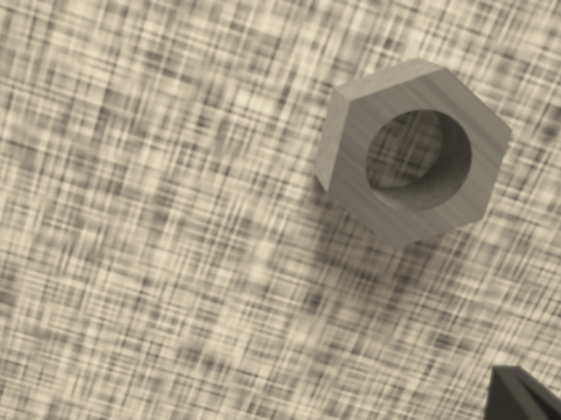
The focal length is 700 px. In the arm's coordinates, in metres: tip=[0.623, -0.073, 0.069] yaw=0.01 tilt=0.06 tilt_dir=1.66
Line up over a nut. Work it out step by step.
Nut: at (453, 169)
Where the gripper would land: (149, 220)
Gap right in the picture ≈ 0.064 m
Gap up in the picture ≈ 0.013 m
Picture right, in the arm's axes = (cos(yaw), sin(yaw)) = (cos(0.01), sin(0.01)) = (1.000, 0.010)
Picture up, in the arm's axes = (-sin(yaw), cos(yaw)) = (-0.010, 1.000)
Move = gap right × picture right + gap up × picture up = 0.064 × (1.000, 0.010) + 0.013 × (-0.010, 1.000) = (0.064, 0.014) m
Goal = tip + move = (0.623, -0.073) + (0.064, 0.014) = (0.687, -0.059) m
Distance to move = √(0.064² + 0.014²) = 0.066 m
Lined up before moving (within 0.02 m)? 0.066 ≥ 0.02, so no
